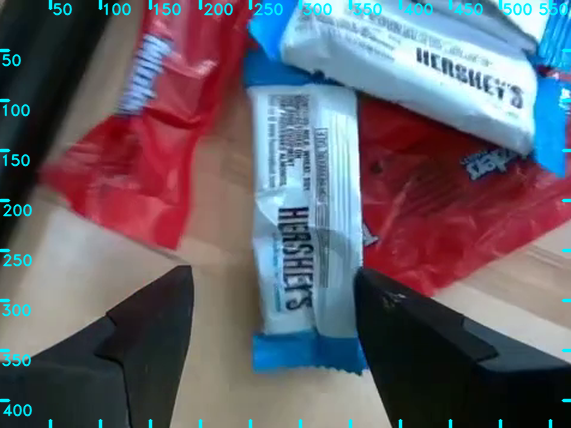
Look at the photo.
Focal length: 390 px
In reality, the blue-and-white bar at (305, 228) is 2.8 cm wide.
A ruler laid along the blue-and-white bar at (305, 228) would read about 8.2 cm.
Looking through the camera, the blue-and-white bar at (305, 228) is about 10.4 cm away.
